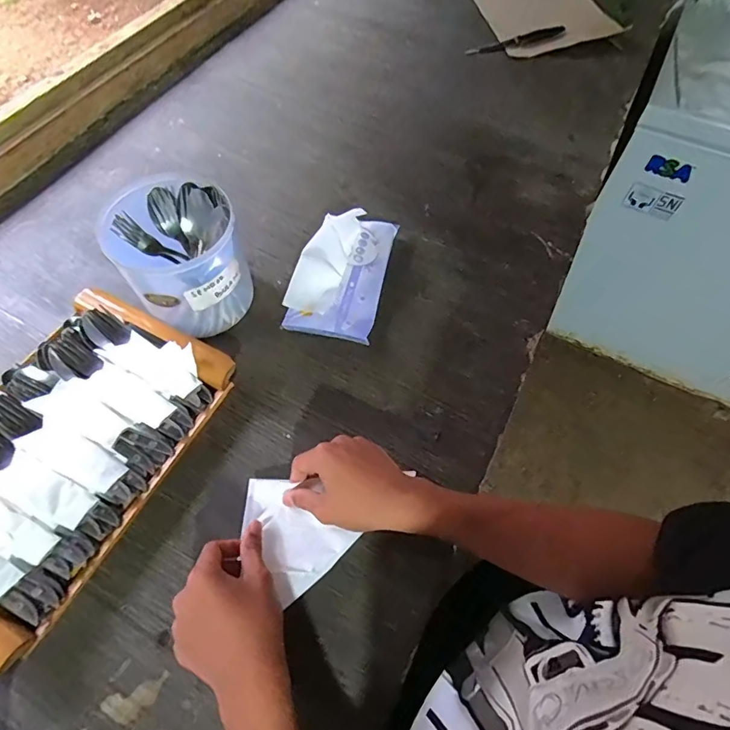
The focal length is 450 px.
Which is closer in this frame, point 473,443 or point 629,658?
point 629,658

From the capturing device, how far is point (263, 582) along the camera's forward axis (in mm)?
389

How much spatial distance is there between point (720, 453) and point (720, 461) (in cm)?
2.4

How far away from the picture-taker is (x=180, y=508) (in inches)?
18.70

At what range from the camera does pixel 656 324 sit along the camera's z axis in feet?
4.836

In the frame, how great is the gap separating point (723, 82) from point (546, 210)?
741mm

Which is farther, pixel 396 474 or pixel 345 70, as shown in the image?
pixel 345 70

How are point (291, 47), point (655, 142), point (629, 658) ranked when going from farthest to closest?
point (655, 142) → point (291, 47) → point (629, 658)

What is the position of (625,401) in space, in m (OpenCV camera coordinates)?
(0.939, 0.131, 1.628)

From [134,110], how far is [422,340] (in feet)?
2.239

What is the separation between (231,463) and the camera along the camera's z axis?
49.8 centimetres

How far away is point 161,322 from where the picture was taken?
545 millimetres

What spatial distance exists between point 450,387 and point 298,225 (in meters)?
0.333

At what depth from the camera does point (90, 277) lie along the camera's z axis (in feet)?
2.013

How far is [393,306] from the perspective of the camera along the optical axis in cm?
59.2

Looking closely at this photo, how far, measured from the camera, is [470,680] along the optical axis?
1.187 ft

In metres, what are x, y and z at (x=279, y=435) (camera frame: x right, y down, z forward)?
(-0.097, 0.079, 0.512)

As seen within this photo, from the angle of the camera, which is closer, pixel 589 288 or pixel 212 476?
pixel 212 476

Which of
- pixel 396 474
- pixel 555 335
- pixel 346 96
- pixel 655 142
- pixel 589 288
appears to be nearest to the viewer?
pixel 396 474

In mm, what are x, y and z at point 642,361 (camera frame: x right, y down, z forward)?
(991, -14, 1614)

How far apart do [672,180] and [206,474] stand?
4.036 feet

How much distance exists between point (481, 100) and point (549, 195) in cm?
26.7

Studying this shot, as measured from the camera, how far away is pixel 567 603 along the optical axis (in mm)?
400
